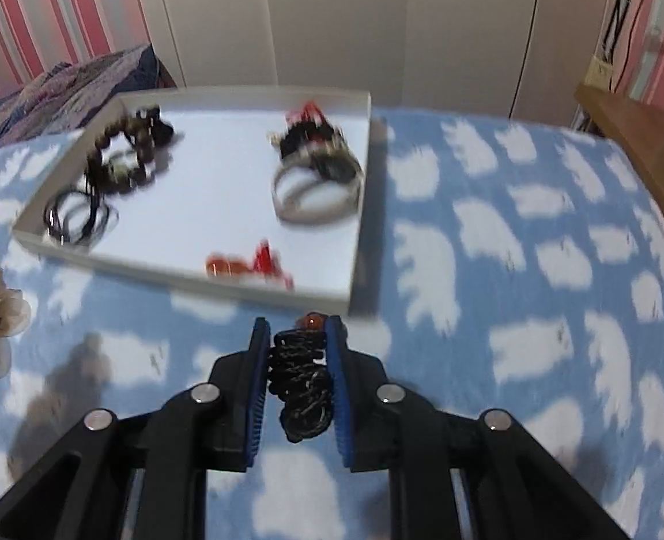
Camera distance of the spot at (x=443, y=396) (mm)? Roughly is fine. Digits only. 220
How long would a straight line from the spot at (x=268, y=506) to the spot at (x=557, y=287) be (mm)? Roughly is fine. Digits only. 270
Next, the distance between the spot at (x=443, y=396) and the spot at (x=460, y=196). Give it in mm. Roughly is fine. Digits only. 182
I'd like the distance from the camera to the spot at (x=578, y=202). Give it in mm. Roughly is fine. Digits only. 308
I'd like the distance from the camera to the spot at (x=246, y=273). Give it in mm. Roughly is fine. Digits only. 264
